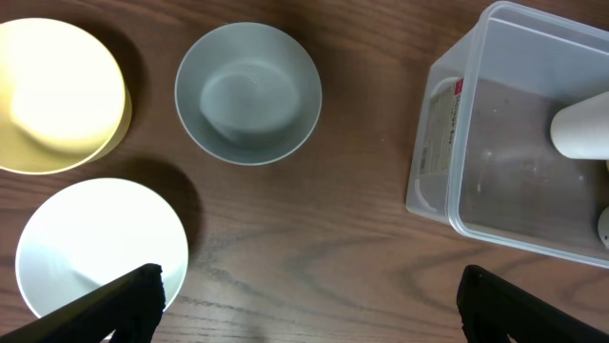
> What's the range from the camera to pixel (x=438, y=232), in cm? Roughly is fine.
I'd say 32 cm.
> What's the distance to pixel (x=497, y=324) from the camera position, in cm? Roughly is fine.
About 8 cm from the camera.
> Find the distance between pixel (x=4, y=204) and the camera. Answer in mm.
263 mm, roughly.
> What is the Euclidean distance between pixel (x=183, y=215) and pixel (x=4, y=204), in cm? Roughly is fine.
My estimate is 15 cm.
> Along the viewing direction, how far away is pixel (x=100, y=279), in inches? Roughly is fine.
11 in.
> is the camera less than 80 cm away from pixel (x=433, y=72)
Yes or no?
Yes
